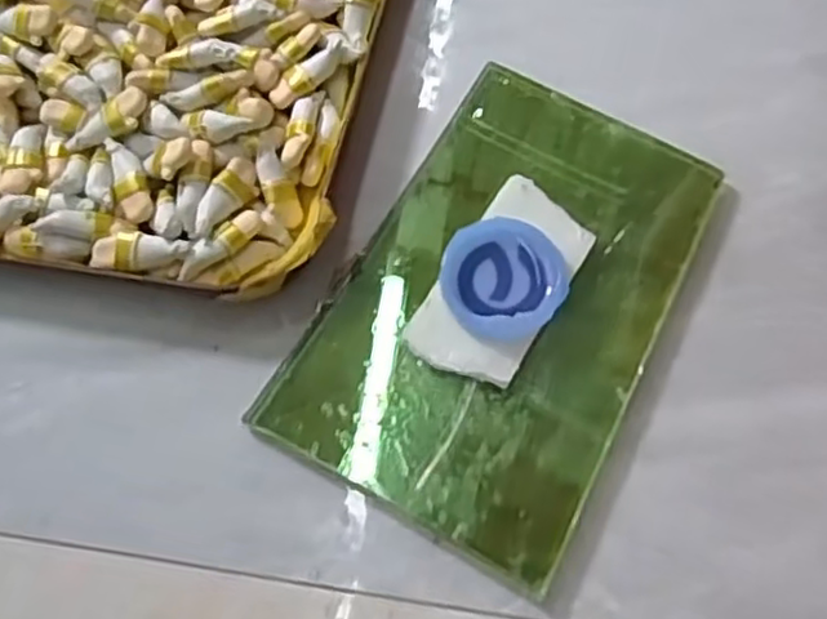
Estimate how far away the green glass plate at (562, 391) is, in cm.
18.2
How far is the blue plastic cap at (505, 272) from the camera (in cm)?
17.8
